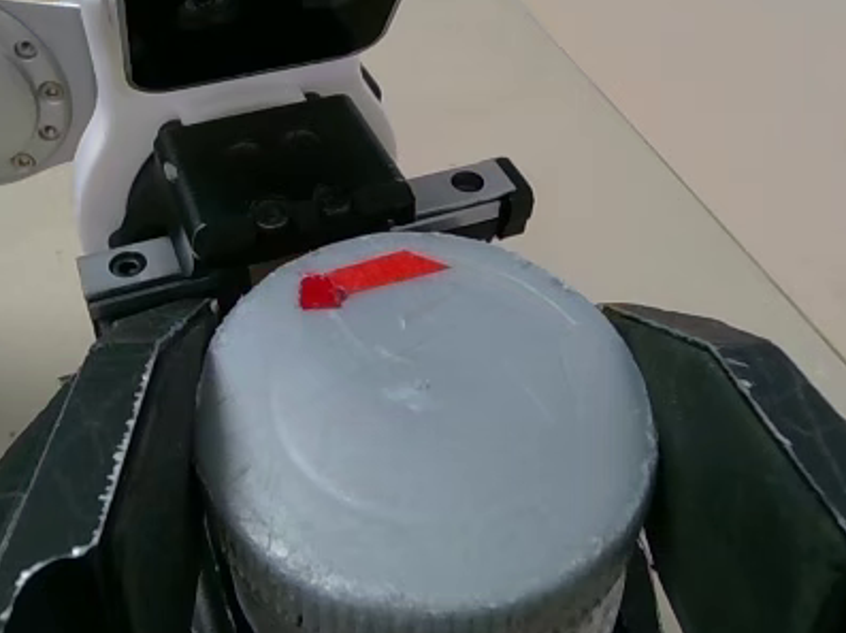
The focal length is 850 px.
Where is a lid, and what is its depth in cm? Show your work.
Position in the image: (418, 442)
Endpoints: (200, 409), (636, 534)
Size in pixels = √((636 − 200)² + (534 − 409)²) = 454 px
Physical size ≈ 4.4 cm
Distance = focal length × physical size / size in pixels = 850 × 4.4 / 454 = 8.2 cm
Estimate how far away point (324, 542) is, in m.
0.075
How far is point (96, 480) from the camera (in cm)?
6.4
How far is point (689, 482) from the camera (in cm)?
8.0
